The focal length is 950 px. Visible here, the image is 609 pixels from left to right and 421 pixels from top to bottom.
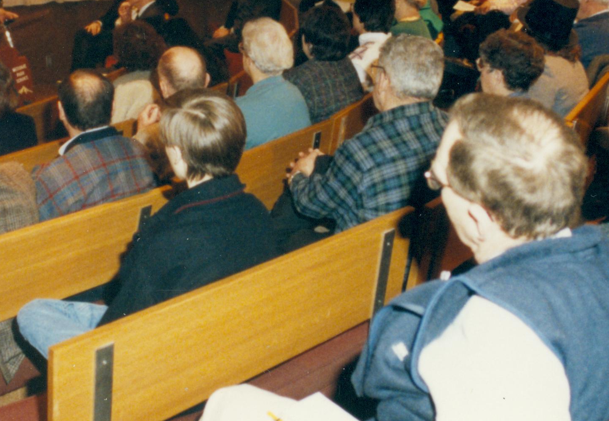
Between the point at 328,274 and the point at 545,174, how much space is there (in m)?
1.16

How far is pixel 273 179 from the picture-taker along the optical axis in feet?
12.5

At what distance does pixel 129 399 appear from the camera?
2264 mm

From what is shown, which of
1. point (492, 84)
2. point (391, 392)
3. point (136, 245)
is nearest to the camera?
point (391, 392)

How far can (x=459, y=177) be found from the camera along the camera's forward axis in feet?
5.48

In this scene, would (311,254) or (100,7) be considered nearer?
(311,254)

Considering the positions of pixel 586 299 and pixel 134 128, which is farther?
pixel 134 128

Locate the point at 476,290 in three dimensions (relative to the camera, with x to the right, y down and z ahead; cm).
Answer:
(27, 12, 149)

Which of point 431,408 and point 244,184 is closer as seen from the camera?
point 431,408

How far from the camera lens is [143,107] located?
15.5ft

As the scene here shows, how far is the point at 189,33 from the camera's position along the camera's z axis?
5902mm

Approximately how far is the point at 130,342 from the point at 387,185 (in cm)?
120

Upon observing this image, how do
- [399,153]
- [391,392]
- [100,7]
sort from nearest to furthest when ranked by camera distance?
[391,392]
[399,153]
[100,7]

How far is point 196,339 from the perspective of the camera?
232 centimetres

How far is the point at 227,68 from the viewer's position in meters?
6.45

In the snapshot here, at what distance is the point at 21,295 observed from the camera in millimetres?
2896

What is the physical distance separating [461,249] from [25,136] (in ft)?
6.81

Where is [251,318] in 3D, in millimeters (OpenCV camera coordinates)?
(-135, 273, 2450)

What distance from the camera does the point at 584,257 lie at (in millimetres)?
1581

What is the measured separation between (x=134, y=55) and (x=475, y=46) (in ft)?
9.93

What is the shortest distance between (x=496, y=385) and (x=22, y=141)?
3.27m

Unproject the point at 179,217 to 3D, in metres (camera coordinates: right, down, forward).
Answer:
(-0.32, 0.02, 2.44)

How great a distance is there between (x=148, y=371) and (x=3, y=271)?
2.51 ft
